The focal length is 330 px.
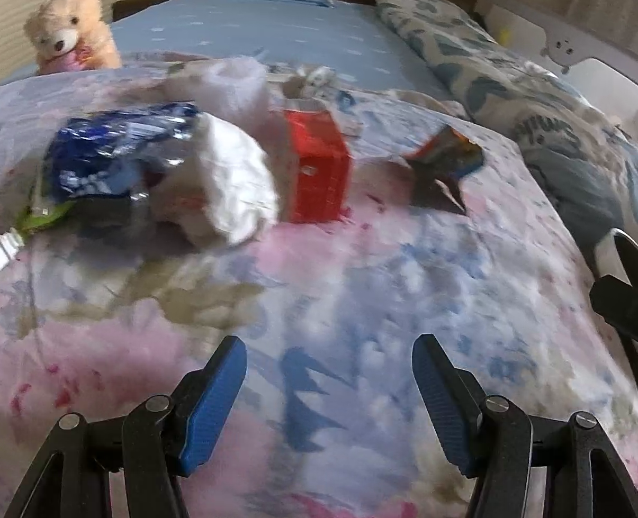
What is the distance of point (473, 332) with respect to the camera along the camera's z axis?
0.564 feet

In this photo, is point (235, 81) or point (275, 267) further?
point (235, 81)

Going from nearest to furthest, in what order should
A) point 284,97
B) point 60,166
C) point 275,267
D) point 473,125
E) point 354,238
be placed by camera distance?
point 60,166
point 275,267
point 354,238
point 284,97
point 473,125

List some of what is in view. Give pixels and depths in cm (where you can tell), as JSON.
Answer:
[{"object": "teddy bear", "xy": [69, 29]}, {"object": "red carton", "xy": [316, 169], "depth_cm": 17.2}, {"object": "crumpled white tissue", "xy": [231, 185], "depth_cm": 14.8}, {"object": "blue foil wrapper", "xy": [114, 157], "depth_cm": 13.2}, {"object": "flowered bedspread", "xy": [342, 291], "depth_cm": 17.4}, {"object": "folded quilt", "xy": [554, 132], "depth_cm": 39.9}]

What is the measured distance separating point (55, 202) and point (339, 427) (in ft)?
0.578

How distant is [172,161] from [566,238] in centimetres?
35.1

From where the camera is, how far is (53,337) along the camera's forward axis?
120 mm

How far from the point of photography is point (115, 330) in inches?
5.20

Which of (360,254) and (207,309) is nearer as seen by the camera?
(207,309)

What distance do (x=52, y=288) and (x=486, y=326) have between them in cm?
25.2

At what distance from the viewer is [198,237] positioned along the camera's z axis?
167 millimetres

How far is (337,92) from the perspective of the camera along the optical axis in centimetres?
23.6

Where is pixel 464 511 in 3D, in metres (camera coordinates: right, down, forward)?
(0.065, 0.115, 0.104)

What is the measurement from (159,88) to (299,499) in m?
0.381

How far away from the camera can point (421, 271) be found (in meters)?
0.195

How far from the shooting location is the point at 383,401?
13.8cm

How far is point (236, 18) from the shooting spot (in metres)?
0.889

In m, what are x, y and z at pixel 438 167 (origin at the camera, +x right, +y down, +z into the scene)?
(0.083, -0.064, 0.212)
